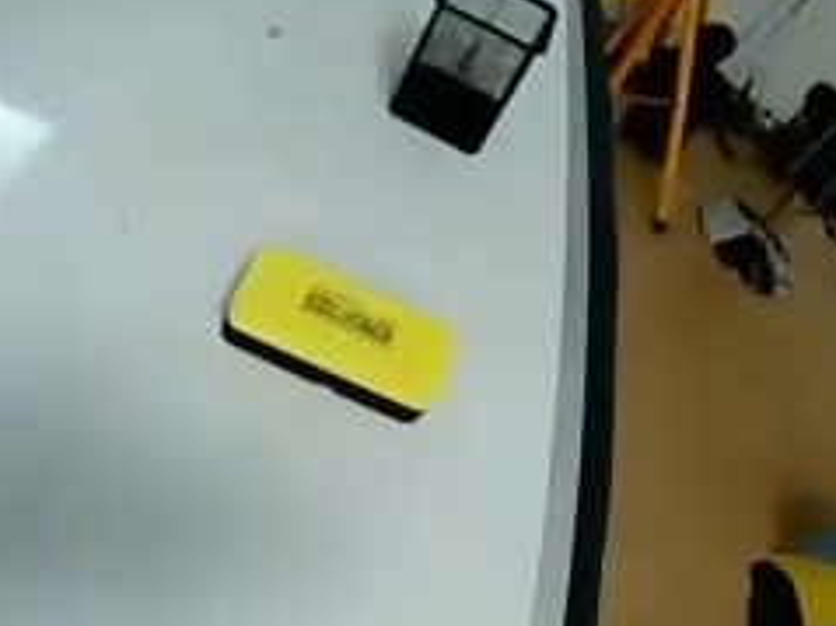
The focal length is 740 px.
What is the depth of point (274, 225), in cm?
41.4
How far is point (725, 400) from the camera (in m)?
1.545
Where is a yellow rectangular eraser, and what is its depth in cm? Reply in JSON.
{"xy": [299, 313], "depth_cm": 35.1}
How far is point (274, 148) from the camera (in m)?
0.452
